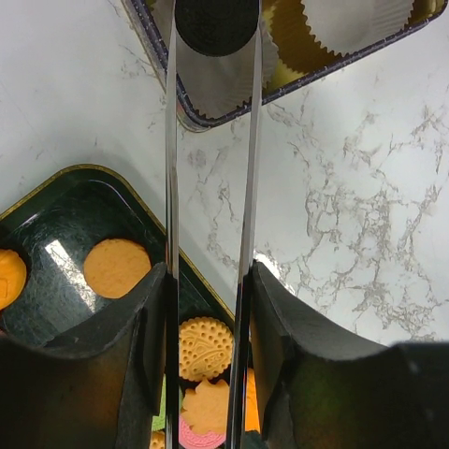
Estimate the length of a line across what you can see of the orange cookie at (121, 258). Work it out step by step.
Physical size ≈ 4.2 cm
Edges: (92, 288), (137, 243)
Apparent size = √((137 - 92)² + (288 - 243)²) = 64 px
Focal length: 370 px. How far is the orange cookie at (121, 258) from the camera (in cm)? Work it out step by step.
Distance = focal length × physical size / apparent size = 370 × 4.2 / 64 = 24.3 cm
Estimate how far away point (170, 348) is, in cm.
12.1
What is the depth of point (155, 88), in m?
0.24
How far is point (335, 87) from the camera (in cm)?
26.4
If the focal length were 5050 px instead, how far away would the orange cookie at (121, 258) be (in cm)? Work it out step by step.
Distance = focal length × physical size / apparent size = 5050 × 4.2 / 64 = 331.4 cm
